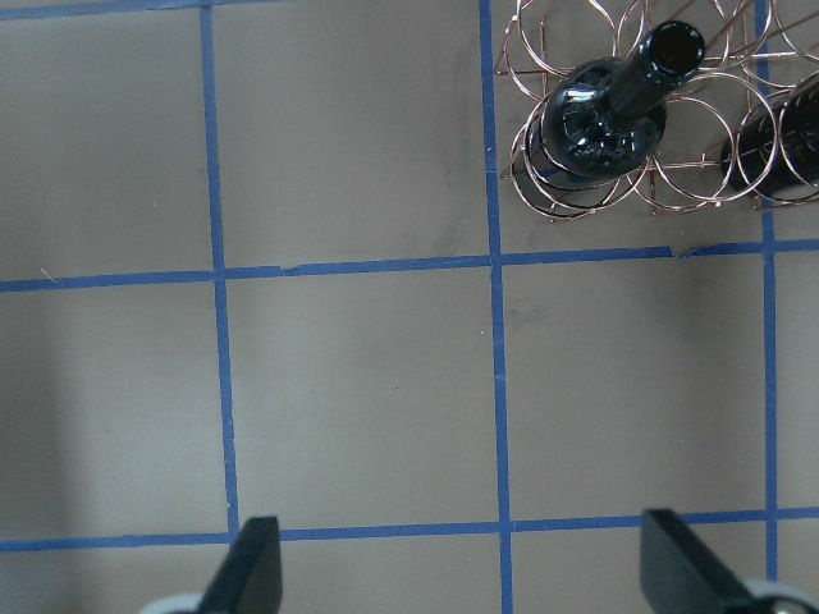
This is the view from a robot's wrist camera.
If we only count the gripper's forward direction, how far is the black wine bottle at (602, 124) from the fingertips in mm? -> Approximately 191 millimetres.
Sideways, where's the black wine bottle at (602, 124) compared to the fingertips in mm? -> Right 96 millimetres.
